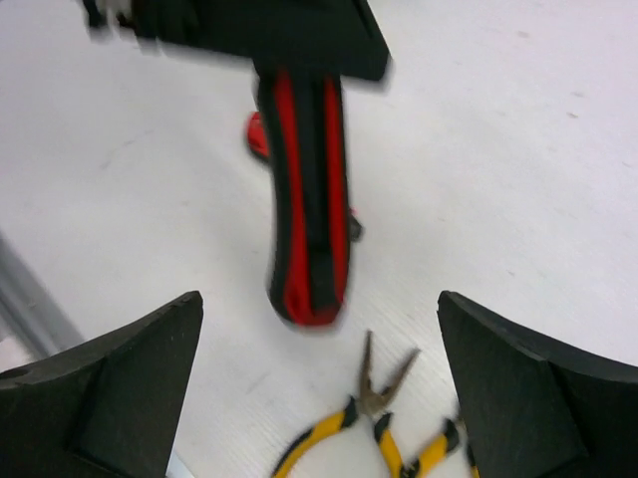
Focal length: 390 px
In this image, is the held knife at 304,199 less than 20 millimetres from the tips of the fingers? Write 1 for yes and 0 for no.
0

